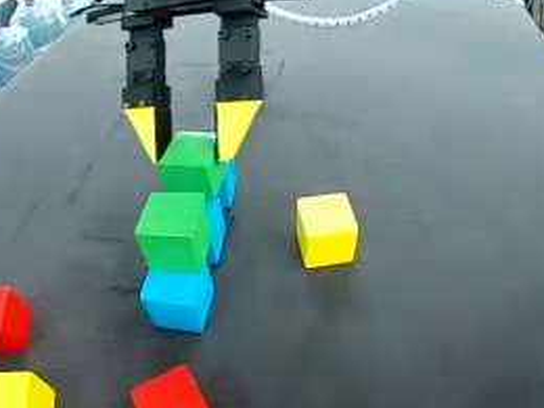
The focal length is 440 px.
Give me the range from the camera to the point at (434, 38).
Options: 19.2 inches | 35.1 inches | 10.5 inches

19.2 inches

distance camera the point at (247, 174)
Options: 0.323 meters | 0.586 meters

0.323 meters

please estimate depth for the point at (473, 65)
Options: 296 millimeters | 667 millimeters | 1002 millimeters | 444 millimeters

444 millimeters

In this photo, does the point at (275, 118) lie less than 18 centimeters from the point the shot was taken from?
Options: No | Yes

No

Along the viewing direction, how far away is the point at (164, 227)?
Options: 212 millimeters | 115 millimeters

212 millimeters

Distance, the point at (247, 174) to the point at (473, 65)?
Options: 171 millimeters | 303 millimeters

303 millimeters

